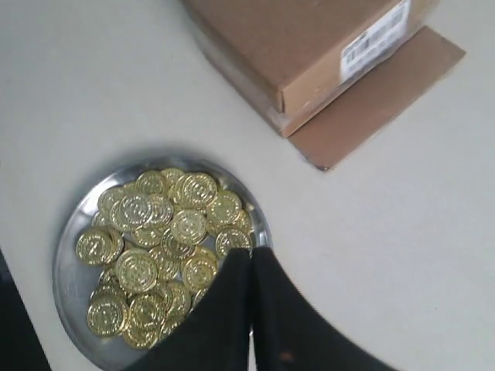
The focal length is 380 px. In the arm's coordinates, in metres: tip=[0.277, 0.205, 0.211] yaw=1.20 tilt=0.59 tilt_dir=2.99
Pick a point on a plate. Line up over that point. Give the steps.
Plate: at (69, 270)
Spot straight below the gripper: (278, 262)
Offset right in the image ≈ -0.196 m
Offset up in the image ≈ -0.012 m
Image right, in the arm's axes = (cos(yaw), sin(yaw)) = (cos(1.20), sin(1.20)) = (0.362, 0.932)
Image up, in the arm's axes = (-sin(yaw), cos(yaw)) = (-0.932, 0.362)
Move = offset right · image right + offset up · image up = -0.196 · (0.362, 0.932) + (-0.012) · (-0.932, 0.362) = (-0.060, -0.187) m
Target = tip + move = (0.277, 0.205) + (-0.060, -0.187) = (0.217, 0.018) m
Length of the move = √((-0.060)² + (-0.187)²) = 0.196 m
Lined up already (within 0.02 m)? 0.196 ≥ 0.02, so no
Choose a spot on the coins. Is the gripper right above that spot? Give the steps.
Coins: at (154, 247)
Spot straight below the gripper: (278, 262)
Offset right in the image ≈ -0.117 m
Offset up in the image ≈ 0.011 m
Image right, in the arm's axes = (cos(yaw), sin(yaw)) = (cos(1.20), sin(1.20)) = (0.362, 0.932)
Image up, in the arm's axes = (-sin(yaw), cos(yaw)) = (-0.932, 0.362)
Move = offset right · image right + offset up · image up = -0.117 · (0.362, 0.932) + 0.011 · (-0.932, 0.362) = (-0.053, -0.105) m
Target = tip + move = (0.277, 0.205) + (-0.053, -0.105) = (0.224, 0.100) m
Length of the move = √((-0.053)² + (-0.105)²) = 0.118 m
Lined up (within 0.02 m)? 0.118 ≥ 0.02, so no
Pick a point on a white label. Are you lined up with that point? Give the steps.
White label: at (374, 41)
Spot straight below the gripper: (278, 262)
Offset right in the image ≈ 0.082 m
Offset up in the image ≈ 0.181 m
Image right, in the arm's axes = (cos(yaw), sin(yaw)) = (cos(1.20), sin(1.20)) = (0.362, 0.932)
Image up, in the arm's axes = (-sin(yaw), cos(yaw)) = (-0.932, 0.362)
Move = offset right · image right + offset up · image up = 0.082 · (0.362, 0.932) + 0.181 · (-0.932, 0.362) = (-0.139, 0.142) m
Target = tip + move = (0.277, 0.205) + (-0.139, 0.142) = (0.138, 0.347) m
Length of the move = √((-0.139)² + 0.142²) = 0.199 m
Lined up (within 0.02 m)? 0.199 ≥ 0.02, so no
